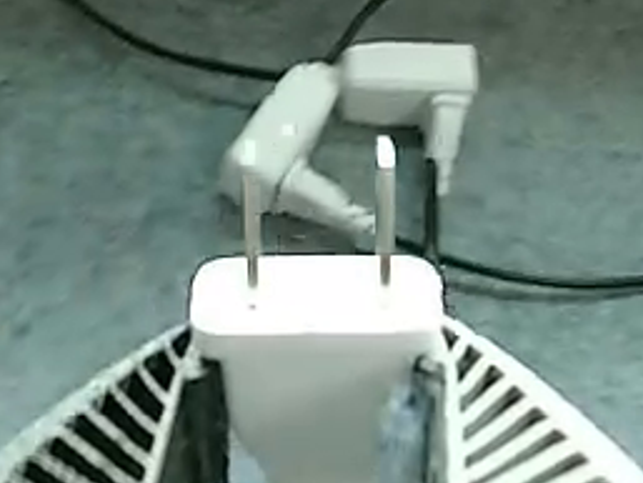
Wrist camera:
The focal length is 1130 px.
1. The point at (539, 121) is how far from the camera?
44.5 cm
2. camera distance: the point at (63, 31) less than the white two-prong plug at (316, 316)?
Nope
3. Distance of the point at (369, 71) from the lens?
42.2 cm
